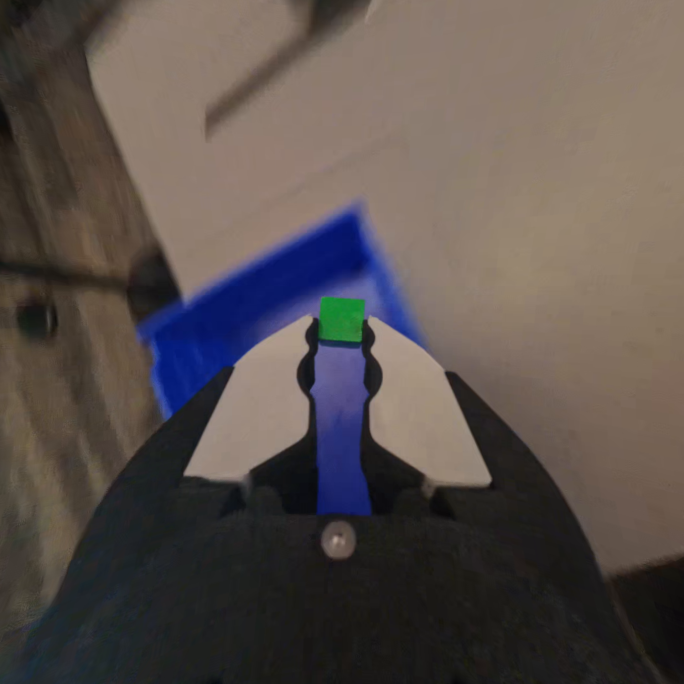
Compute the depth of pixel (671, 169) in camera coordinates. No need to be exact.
24 centimetres.
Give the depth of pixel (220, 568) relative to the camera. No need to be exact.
5 centimetres.
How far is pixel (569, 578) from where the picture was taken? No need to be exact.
5 centimetres.
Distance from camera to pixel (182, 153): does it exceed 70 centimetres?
No.
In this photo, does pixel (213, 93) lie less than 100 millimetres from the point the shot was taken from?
No.
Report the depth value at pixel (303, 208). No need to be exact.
31 centimetres.
